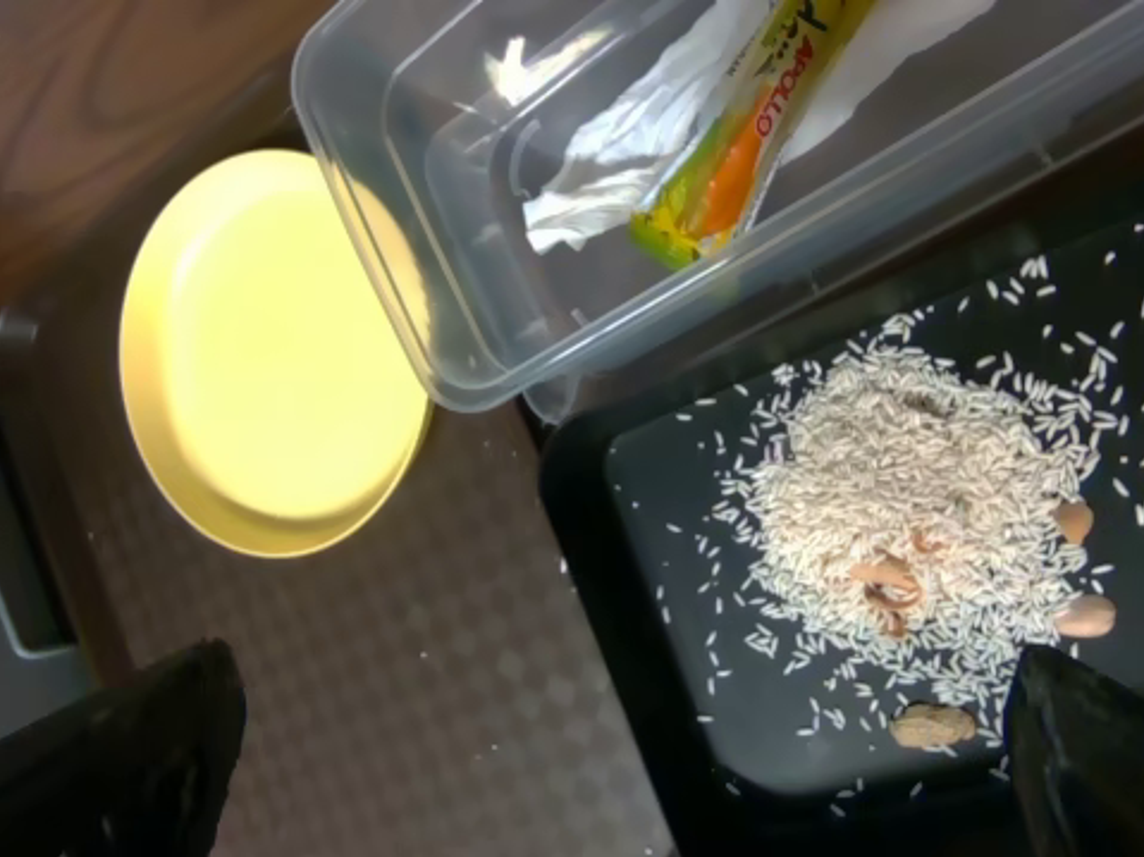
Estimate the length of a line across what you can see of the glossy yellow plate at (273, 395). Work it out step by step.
True span ≈ 18.2 cm
Edge pixels: (175, 197), (338, 540)
Span in the image = √((338 − 175)² + (540 − 197)²) = 380 px
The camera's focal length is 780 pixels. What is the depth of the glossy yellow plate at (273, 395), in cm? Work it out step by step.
Distance from the camera = focal length × true span ÷ span in the image = 780 × 18.2 ÷ 380 = 37.4 cm
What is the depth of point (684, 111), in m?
0.271
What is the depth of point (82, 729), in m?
0.073
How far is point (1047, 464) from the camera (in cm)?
25.6
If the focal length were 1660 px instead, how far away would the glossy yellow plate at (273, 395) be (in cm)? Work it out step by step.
Distance from the camera = focal length × true span ÷ span in the image = 1660 × 18.2 ÷ 380 = 79.5 cm
